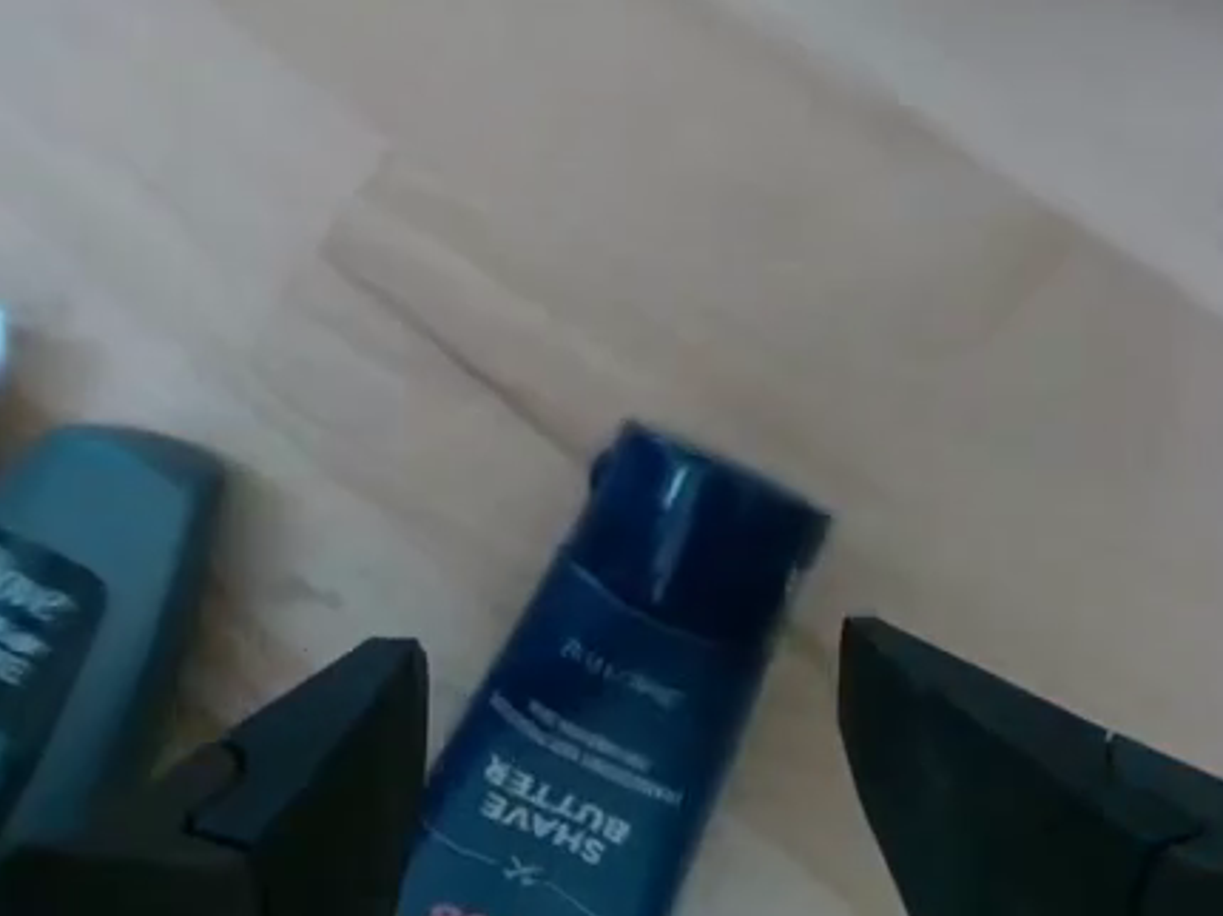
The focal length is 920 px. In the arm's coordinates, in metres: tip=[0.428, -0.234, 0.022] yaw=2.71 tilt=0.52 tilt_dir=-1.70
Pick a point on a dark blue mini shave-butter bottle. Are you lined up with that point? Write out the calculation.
Dark blue mini shave-butter bottle: at (581, 763)
Where the gripper would land: (627, 651)
Offset right in the image ≈ -0.006 m
Offset up in the image ≈ -0.014 m
Image right, in the arm's axes = (cos(yaw), sin(yaw)) = (cos(2.71), sin(2.71)) = (-0.908, 0.418)
Image up, in the arm's axes = (-sin(yaw), cos(yaw)) = (-0.418, -0.908)
Move = offset right * image right + offset up * image up = -0.006 * (-0.908, 0.418) + (-0.014) * (-0.418, -0.908) = (0.011, 0.010) m
New position = tip + move = (0.428, -0.234) + (0.011, 0.010) = (0.439, -0.224) m
Distance to move = sqrt(0.011^2 + 0.010^2) = 0.015 m
Lined up (within 0.02 m)? 0.015 < 0.02, so yes
